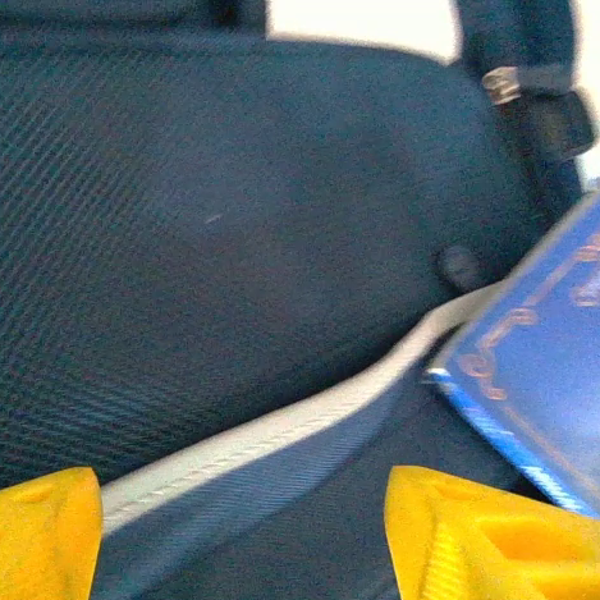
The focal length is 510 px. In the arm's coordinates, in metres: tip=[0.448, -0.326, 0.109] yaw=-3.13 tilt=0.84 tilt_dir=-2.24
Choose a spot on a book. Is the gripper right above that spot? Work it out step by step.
Book: pixel (580, 384)
Going straight down, the gripper lands at: (192, 479)
Offset right in the image ≈ 0.133 m
Offset up in the image ≈ 0.019 m
Image right, in the arm's axes = (cos(yaw), sin(yaw)) = (cos(-3.13), sin(-3.13)) = (-1.000, -0.012)
Image up, in the arm's axes = (-sin(yaw), cos(yaw)) = (0.012, -1.000)
Move = offset right * image right + offset up * image up = 0.133 * (-1.000, -0.012) + 0.019 * (0.012, -1.000) = (-0.133, -0.021) m
Target = tip + move = (0.448, -0.326) + (-0.133, -0.021) = (0.315, -0.347) m
Distance to move = sqrt((-0.133)^2 + (-0.021)^2) = 0.135 m
Lined up (within 0.02 m)? 0.135 >= 0.02, so no
